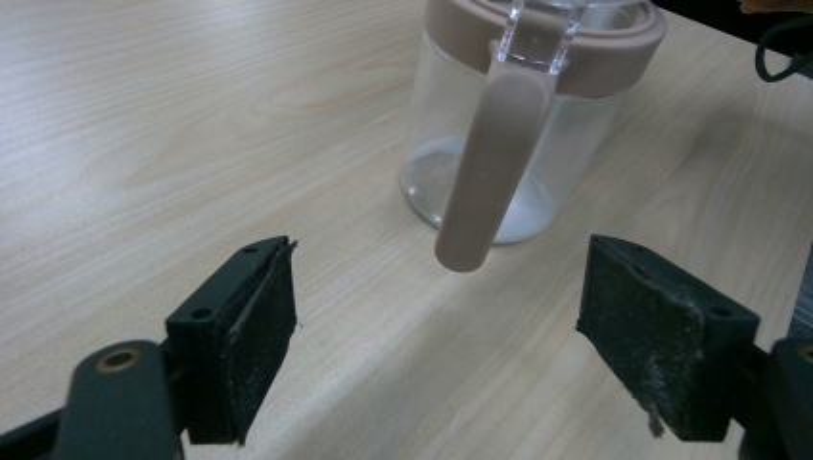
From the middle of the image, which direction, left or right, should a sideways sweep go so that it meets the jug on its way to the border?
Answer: right
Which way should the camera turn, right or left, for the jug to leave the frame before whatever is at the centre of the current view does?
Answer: left
